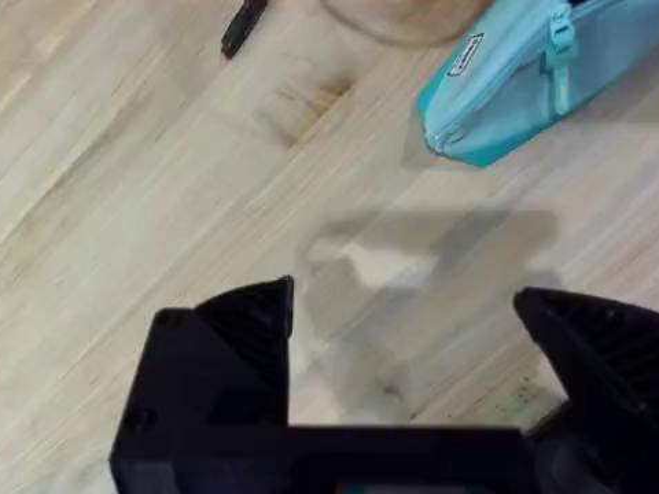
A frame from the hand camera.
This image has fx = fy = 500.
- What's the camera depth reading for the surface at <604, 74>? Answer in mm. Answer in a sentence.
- I'd say 347 mm.
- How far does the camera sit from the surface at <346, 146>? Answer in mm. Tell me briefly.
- Roughly 412 mm from the viewpoint.
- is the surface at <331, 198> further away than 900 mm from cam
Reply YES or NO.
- NO.
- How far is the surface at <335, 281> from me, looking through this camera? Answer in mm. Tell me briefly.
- Estimated at 414 mm.
